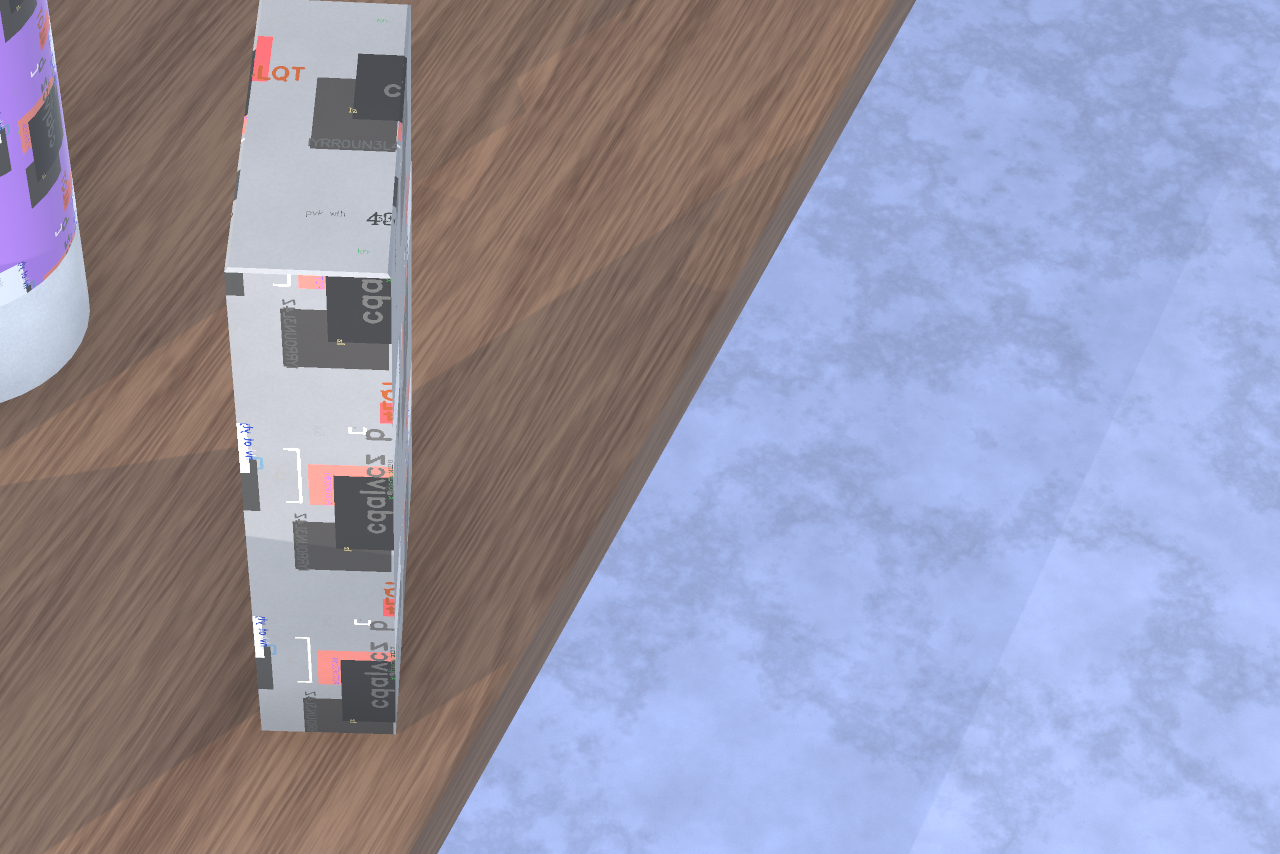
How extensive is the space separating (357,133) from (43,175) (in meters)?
0.17

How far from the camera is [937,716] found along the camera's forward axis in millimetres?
1848

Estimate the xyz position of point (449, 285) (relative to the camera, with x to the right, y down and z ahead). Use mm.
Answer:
(-60, -45, 814)

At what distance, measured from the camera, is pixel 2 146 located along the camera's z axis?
0.70 metres

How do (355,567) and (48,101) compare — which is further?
(48,101)

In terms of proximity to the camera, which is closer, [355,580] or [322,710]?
[355,580]

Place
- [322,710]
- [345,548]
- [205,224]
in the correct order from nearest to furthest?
[345,548]
[322,710]
[205,224]

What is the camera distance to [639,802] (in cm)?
178.5

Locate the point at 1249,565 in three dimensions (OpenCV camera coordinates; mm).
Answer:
(461, 105, 1955)

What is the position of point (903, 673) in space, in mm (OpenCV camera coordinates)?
(191, 178, 1870)

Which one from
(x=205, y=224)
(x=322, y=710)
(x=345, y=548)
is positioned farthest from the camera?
(x=205, y=224)

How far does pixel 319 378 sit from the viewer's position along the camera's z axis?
23.29 inches

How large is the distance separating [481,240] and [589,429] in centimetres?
8.5

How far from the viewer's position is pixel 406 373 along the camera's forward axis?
68.6 cm

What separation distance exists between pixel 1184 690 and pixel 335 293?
1.40 metres

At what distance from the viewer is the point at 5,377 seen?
765mm

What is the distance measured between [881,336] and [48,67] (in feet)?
4.65

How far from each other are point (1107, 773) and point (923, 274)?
48.9 centimetres

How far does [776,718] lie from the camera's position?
1837mm

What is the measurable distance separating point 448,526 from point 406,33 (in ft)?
0.60

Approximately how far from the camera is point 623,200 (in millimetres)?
844

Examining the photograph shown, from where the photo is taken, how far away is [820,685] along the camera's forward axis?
73.16 inches
